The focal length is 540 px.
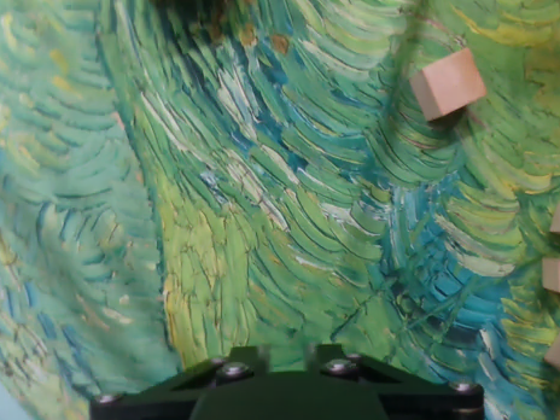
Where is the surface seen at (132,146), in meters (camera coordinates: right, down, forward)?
(-0.092, -0.039, 0.342)

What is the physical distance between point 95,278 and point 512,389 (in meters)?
0.276

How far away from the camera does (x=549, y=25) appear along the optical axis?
1.158 feet

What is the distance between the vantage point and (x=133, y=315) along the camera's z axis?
13.43 inches

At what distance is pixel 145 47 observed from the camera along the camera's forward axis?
341mm

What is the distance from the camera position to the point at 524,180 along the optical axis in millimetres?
355

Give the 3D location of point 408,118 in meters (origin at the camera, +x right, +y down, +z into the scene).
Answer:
(0.083, -0.059, 0.350)

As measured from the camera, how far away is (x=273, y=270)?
0.348 m

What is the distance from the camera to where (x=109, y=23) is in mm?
339

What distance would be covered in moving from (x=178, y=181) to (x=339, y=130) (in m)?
0.107

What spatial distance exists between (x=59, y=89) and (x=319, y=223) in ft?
0.590

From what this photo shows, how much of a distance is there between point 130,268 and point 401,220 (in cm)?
17.4

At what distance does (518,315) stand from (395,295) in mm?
82

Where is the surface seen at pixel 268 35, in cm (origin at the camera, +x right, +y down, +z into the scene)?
(-0.7, -11.0, 34.4)

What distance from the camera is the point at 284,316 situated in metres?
0.349

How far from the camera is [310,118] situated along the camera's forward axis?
1.136 feet

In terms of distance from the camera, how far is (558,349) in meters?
0.350

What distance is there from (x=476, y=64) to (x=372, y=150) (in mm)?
91
